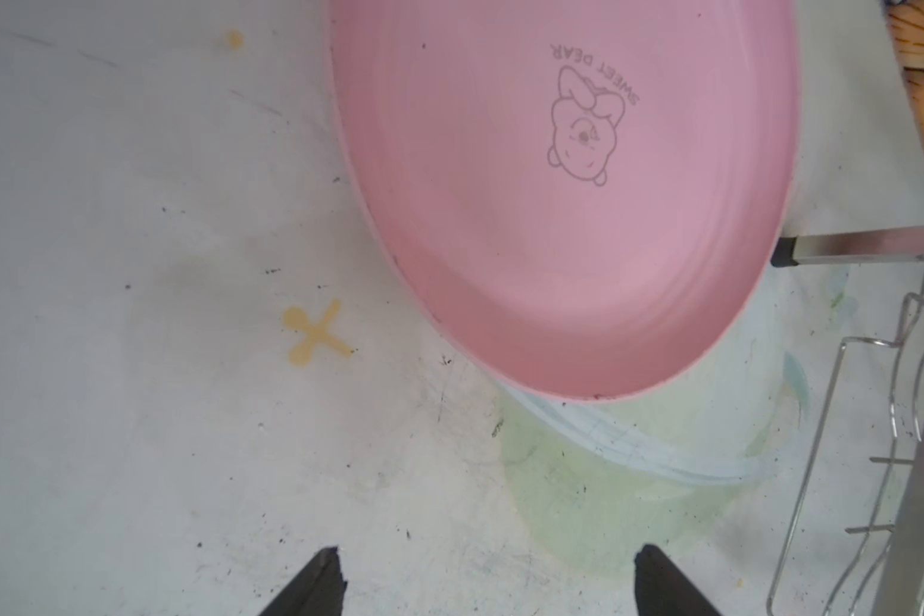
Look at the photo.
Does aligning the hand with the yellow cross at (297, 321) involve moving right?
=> Nope
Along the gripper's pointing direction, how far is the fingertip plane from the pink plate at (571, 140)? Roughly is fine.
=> 12 cm
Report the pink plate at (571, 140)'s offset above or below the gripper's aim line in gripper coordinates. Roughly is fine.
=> Up: 8 cm
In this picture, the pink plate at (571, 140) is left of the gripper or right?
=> Right
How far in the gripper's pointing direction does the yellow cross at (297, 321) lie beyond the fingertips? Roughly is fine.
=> 6 cm
